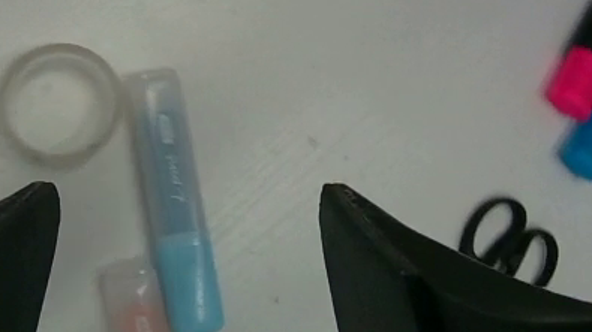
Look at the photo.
(1) If you stood facing the lens, would the blue pen at x=162, y=132 be on your right compared to the pink highlighter at x=591, y=57?
Solution: Yes.
(2) With y pointing up, when moving the mouse from the blue pen at x=162, y=132 to the black scissors at x=504, y=253, is the vertical offset negative or positive?
Solution: Negative.
(3) If the black scissors at x=504, y=253 is struck on the side facing away from the blue pen at x=162, y=132, which way does it get knocked from the camera's view, left or right?
Solution: Left.
